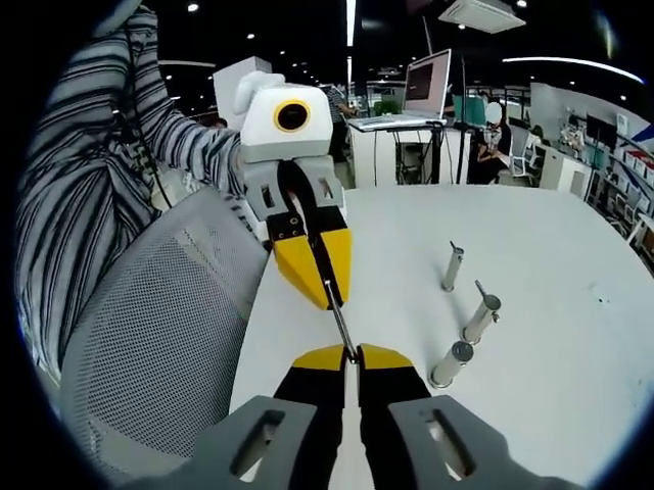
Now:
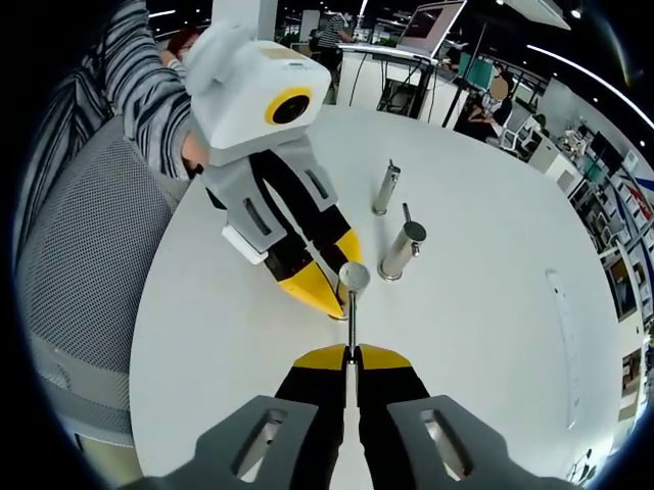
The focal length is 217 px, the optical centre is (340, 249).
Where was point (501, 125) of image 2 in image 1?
[507, 154]
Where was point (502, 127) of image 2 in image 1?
[508, 156]
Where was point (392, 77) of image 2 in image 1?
[402, 140]
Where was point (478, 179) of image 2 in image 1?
[513, 227]
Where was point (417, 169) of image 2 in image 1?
[463, 237]
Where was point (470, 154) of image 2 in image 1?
[498, 204]
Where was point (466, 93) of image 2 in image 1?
[468, 135]
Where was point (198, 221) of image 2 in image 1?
[282, 322]
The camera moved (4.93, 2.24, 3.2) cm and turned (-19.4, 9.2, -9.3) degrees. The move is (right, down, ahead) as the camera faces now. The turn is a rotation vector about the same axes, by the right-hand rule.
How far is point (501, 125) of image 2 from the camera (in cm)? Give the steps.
Match in image 1: (507, 154)
Lens distortion: too large to triangulate
Depth by eye: about 147.7 cm
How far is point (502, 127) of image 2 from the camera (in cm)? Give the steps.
Match in image 1: (508, 156)
Lens distortion: too large to triangulate
Depth by eye: about 148.8 cm
